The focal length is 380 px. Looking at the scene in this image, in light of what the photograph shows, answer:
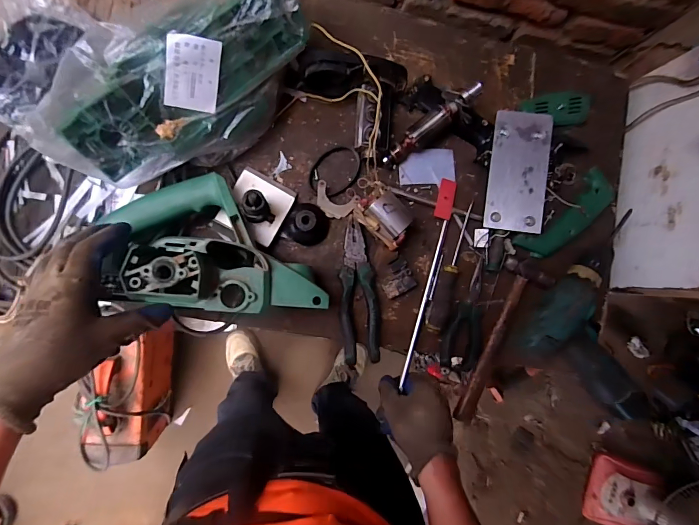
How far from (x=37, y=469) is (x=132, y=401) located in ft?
1.778

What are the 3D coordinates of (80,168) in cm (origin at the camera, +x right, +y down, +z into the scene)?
(-27.8, -9.7, 39.4)

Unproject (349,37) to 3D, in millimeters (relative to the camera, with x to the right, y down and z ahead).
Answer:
(0, -317, 536)

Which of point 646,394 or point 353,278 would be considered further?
point 646,394

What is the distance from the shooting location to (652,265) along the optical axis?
1.793ft

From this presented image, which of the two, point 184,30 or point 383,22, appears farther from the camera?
point 383,22

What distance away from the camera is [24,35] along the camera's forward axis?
44.7 cm

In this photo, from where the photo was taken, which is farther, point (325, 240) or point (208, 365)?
point (208, 365)

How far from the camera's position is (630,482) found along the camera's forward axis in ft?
4.398

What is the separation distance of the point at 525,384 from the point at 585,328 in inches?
37.45

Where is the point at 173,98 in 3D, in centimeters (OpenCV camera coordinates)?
(-18.6, -17.3, 40.3)

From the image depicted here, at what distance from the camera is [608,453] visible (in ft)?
4.699

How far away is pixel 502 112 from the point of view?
1.740ft

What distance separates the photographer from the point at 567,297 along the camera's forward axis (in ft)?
1.656

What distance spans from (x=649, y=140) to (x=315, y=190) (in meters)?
0.529

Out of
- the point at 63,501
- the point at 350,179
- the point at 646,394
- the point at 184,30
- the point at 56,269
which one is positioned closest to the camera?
the point at 56,269

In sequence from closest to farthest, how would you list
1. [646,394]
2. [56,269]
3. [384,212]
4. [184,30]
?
[56,269], [184,30], [384,212], [646,394]

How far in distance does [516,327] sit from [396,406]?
202 mm

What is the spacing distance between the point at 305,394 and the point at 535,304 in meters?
0.908

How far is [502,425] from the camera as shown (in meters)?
1.375

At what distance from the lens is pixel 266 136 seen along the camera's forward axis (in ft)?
1.686

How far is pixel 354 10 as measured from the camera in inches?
20.93

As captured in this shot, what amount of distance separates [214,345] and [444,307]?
0.990 metres
